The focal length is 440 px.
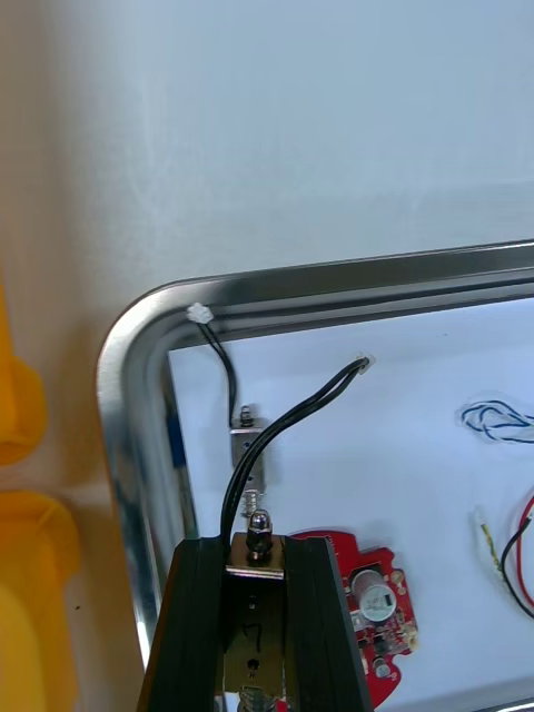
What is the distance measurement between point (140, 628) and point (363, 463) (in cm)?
11.6

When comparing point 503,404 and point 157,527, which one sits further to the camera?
point 503,404

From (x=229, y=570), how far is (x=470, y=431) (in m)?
0.160

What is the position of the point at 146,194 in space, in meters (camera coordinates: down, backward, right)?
(-0.063, -0.183, -0.046)

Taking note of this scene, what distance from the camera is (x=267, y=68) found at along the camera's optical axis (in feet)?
0.598

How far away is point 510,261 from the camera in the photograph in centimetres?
17.3

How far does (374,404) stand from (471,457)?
0.188ft

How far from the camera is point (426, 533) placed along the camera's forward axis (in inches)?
8.38

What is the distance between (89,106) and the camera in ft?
0.578

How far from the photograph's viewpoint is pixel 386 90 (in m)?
0.189

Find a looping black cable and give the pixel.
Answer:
(292,416)

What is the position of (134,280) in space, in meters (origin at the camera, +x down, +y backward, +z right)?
(-0.027, -0.186, -0.052)

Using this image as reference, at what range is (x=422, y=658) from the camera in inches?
8.71

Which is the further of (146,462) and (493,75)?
(493,75)

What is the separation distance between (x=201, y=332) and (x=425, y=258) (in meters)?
0.094

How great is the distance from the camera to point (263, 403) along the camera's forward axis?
19.6cm

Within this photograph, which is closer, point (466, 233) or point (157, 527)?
point (157, 527)

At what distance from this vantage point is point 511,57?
0.636 feet
